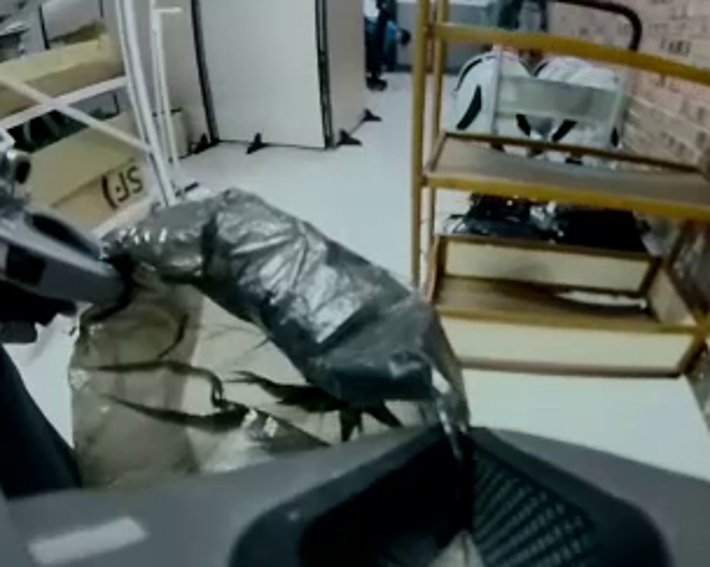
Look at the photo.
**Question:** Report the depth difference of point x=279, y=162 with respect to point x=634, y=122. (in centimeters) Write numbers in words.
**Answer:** One hundred four centimetres.

